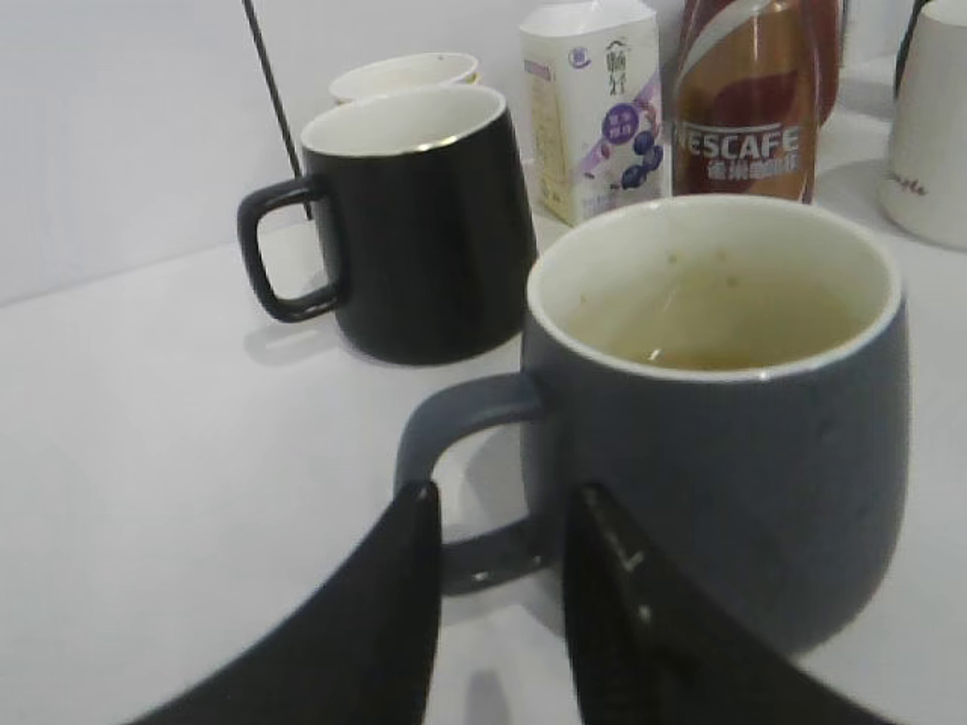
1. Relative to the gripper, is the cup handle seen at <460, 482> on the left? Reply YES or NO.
YES
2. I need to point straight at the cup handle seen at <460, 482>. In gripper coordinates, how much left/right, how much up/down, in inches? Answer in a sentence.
To line the gripper up with the cup handle seen at <460, 482> in its own frame, it should move 0.4 in left and 2.1 in down.
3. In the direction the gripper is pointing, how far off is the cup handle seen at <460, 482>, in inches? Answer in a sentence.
The approach depth from the fingertips to the cup handle seen at <460, 482> is about 4.0 in.
